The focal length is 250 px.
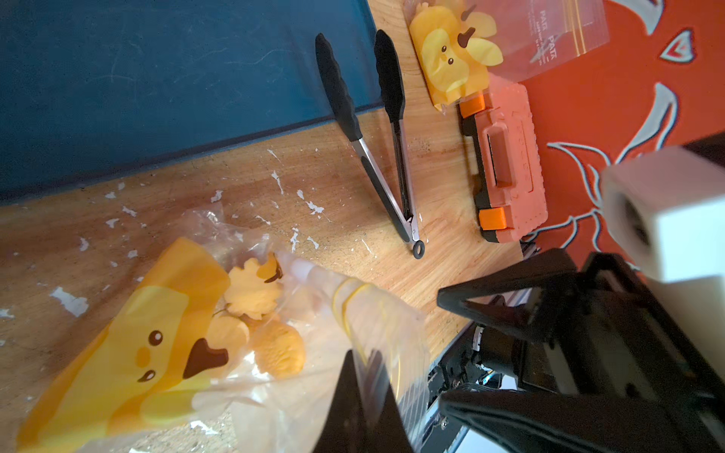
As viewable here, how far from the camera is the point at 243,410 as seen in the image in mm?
204

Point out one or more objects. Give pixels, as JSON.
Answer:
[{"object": "cookies", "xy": [255, 298]}]

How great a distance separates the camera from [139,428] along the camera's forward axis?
0.445ft

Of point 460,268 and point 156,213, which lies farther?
point 460,268

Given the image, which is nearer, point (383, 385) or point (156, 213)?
point (383, 385)

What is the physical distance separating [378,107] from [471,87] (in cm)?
14.9

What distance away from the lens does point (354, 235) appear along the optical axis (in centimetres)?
28.8

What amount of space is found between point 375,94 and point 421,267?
22.4 centimetres

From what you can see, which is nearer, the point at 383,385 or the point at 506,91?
the point at 383,385

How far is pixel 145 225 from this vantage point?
178mm

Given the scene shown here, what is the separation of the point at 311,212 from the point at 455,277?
0.848 ft

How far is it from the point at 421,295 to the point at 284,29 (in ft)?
1.083

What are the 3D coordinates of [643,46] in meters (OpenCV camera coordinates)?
(0.450, -0.262, 0.411)

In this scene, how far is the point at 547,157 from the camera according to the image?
1.801 ft

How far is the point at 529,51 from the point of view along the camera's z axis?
1.058 ft

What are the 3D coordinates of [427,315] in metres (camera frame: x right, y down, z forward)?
(0.084, 0.125, 0.353)

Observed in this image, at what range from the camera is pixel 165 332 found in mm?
148

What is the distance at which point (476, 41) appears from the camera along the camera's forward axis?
0.342 meters
